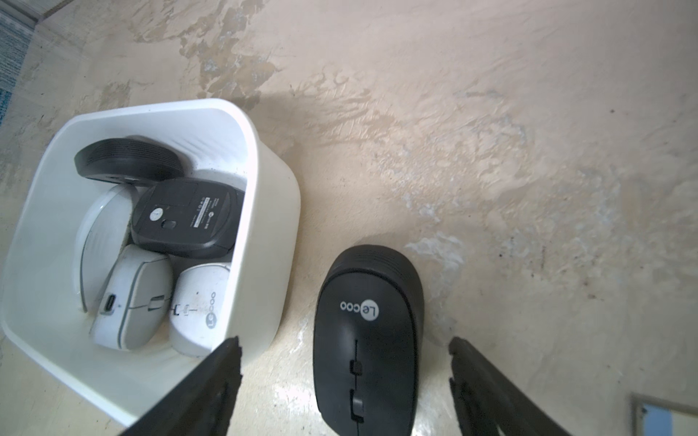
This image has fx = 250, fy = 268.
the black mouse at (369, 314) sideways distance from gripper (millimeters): right: 11
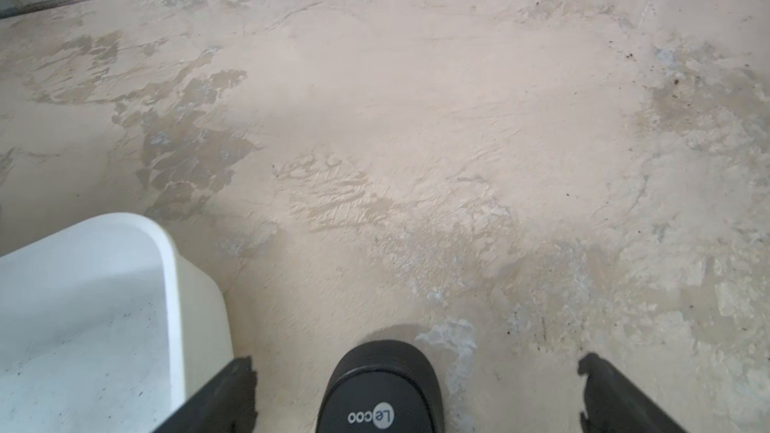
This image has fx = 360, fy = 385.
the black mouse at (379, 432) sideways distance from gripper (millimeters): left: 18
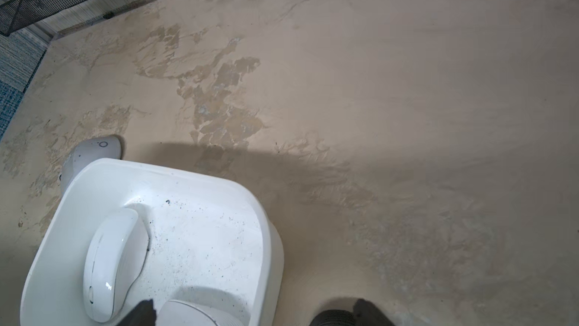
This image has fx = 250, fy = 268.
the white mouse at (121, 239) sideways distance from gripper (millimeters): left: 143
